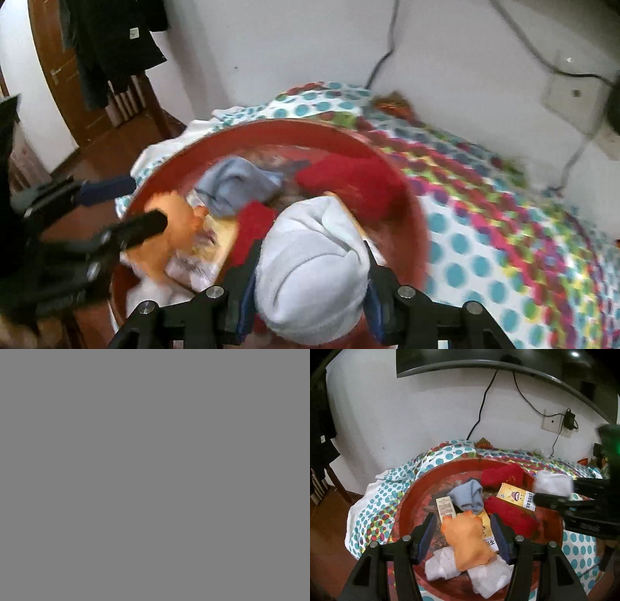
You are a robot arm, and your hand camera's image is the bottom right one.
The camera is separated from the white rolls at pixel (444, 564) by 13.3 cm.
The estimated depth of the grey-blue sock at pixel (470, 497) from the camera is 18.1 cm.
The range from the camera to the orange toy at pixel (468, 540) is 12.4 cm.
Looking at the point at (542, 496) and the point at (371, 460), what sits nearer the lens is the point at (542, 496).
